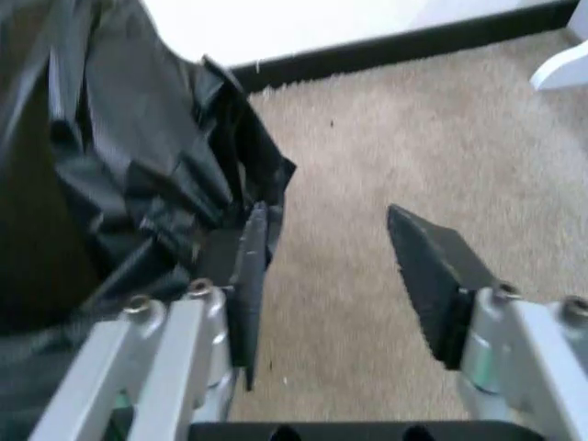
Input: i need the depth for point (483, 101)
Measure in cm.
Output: Somewhere near 58.4 centimeters.
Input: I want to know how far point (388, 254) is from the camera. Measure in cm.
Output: Roughly 44.9 centimeters.
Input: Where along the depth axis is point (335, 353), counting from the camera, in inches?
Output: 15.1 inches from the camera.
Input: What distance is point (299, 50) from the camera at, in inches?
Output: It's 23.4 inches away.
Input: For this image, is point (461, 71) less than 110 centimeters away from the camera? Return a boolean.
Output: true
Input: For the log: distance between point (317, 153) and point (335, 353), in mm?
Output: They're about 268 millimeters apart.
